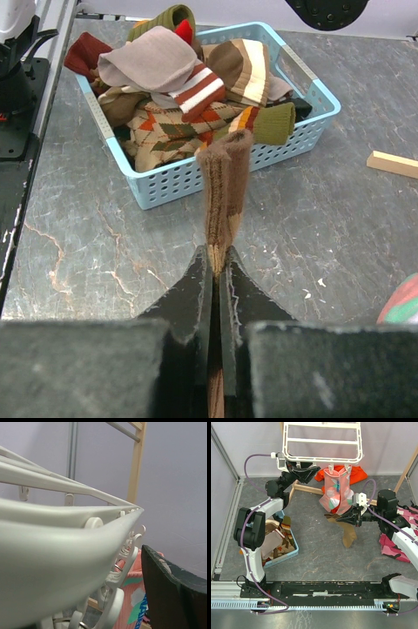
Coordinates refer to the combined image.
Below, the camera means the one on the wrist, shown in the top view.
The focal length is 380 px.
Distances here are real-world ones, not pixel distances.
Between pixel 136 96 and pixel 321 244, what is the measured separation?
0.952 feet

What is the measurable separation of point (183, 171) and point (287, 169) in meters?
0.171

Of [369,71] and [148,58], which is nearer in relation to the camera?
[148,58]

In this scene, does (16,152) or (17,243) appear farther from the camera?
(16,152)

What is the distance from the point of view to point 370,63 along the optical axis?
0.680m

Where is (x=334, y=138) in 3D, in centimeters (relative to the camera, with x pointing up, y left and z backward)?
(10.9, -19.3, -56.9)

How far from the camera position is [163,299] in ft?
0.299

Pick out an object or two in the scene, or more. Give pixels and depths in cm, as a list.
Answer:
- sock (225, 187): 11.2 cm

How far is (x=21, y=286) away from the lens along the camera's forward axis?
1.339 feet

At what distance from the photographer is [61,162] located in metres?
0.500

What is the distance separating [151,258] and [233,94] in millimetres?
217

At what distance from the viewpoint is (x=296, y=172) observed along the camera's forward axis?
526 millimetres

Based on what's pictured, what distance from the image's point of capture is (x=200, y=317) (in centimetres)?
8.0

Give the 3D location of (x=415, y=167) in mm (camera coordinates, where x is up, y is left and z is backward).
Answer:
(59, -296, -526)

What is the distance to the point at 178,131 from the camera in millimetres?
444

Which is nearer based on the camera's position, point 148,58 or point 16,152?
point 148,58

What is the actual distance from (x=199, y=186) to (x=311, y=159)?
0.178m

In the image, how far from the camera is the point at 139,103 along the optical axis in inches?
18.31
